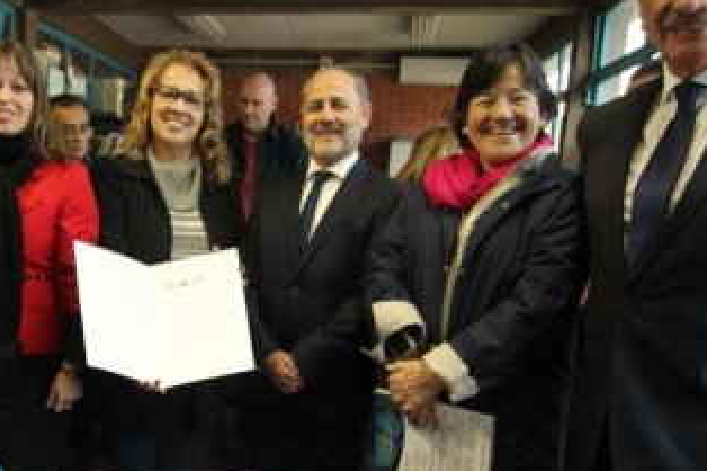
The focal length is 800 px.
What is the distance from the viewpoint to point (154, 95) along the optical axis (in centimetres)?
247

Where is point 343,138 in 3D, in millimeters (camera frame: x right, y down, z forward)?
(-48, -290, 2579)

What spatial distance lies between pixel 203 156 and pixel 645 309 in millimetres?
1385

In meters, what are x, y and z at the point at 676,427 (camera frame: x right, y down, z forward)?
(0.66, 0.41, 1.80)

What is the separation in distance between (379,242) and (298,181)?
0.43 metres

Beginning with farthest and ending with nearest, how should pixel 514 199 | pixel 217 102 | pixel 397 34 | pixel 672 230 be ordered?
pixel 397 34, pixel 217 102, pixel 514 199, pixel 672 230

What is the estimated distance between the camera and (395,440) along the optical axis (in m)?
2.25

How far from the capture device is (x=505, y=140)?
2.25 m

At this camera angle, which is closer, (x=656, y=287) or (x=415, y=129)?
(x=656, y=287)

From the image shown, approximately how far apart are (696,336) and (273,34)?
9510 mm

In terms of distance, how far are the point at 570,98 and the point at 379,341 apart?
19.8ft

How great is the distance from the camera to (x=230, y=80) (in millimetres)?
11648

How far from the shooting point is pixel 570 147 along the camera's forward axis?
7766mm

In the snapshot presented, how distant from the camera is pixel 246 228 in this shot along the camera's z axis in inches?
108

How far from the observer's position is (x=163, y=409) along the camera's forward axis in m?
2.38

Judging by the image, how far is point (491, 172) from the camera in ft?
7.49

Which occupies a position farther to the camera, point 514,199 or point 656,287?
point 514,199

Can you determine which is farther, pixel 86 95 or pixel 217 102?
pixel 86 95

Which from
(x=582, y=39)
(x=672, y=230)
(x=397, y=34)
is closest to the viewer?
(x=672, y=230)

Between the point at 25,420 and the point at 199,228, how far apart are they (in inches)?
31.9

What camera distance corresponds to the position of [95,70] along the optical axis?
405 inches

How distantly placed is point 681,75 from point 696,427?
2.44 feet

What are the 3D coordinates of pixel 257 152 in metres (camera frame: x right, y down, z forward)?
(-0.36, -0.29, 2.95)
